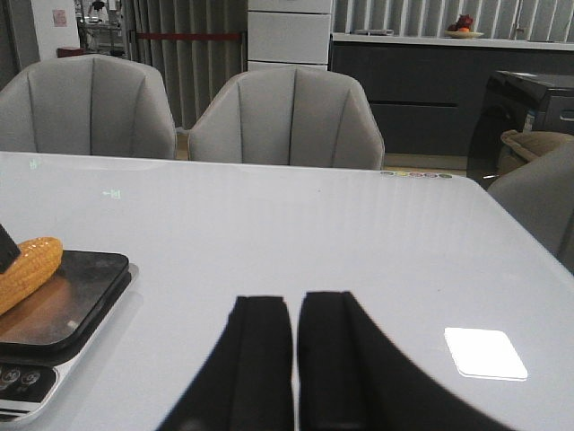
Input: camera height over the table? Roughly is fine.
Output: The camera is at 27 centimetres.
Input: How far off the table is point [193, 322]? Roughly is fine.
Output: It's 0 centimetres up.
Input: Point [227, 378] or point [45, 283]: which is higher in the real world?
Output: It's point [227, 378].
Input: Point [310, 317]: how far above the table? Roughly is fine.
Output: Its height is 20 centimetres.
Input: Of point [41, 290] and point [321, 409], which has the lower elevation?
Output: Point [41, 290] is lower.
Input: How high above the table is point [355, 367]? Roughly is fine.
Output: Its height is 21 centimetres.
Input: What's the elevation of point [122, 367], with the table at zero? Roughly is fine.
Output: It's 0 centimetres up.
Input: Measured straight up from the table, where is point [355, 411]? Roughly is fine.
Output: It's 21 centimetres up.
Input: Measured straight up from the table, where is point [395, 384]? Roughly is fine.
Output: Its height is 21 centimetres.
